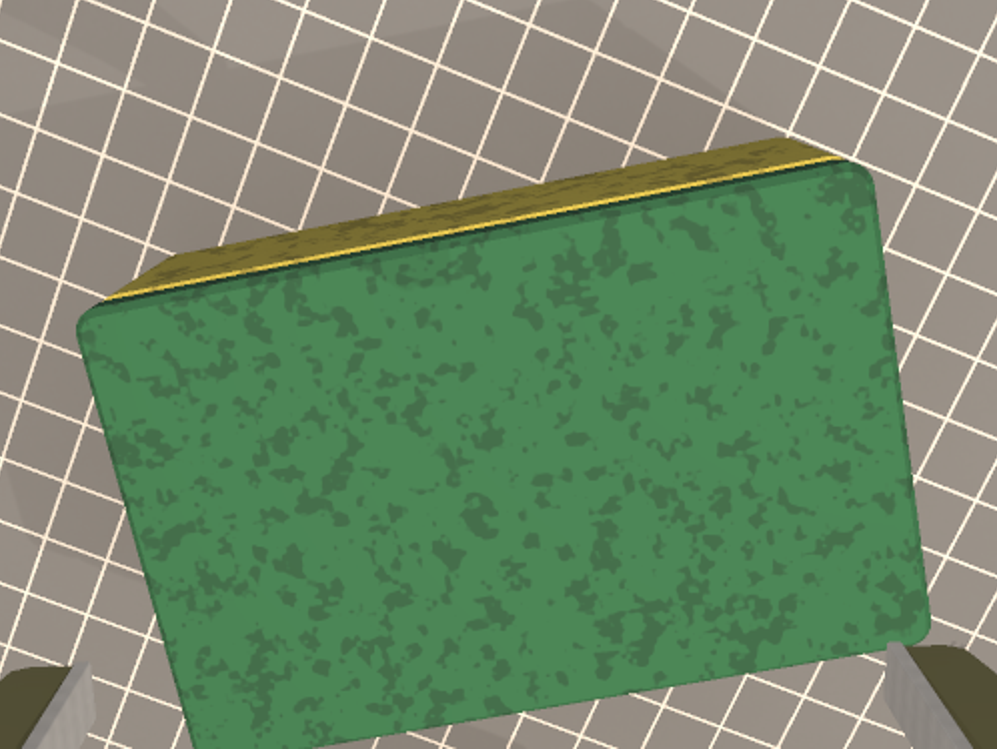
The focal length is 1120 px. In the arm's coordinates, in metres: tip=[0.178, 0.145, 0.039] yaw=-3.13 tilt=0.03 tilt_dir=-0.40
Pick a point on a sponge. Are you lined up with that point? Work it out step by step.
Sponge: at (517, 449)
Going straight down, the gripper lands at: (497, 465)
Error right in the image ≈ 0.003 m
Error up in the image ≈ 0.002 m
Image right, in the arm's axes = (cos(yaw), sin(yaw)) = (cos(-3.13), sin(-3.13)) = (-1.000, -0.012)
Image up, in the arm's axes = (-sin(yaw), cos(yaw)) = (0.012, -1.000)
Move = error right × image right + error up × image up = 0.003 × (-1.000, -0.012) + 0.002 × (0.012, -1.000) = (-0.003, -0.002) m
New position = tip + move = (0.178, 0.145) + (-0.003, -0.002) = (0.175, 0.143) m
Length of the move = √((-0.003)² + (-0.002)²) = 0.004 m
Lined up (within 0.02 m)? 0.004 < 0.02, so yes
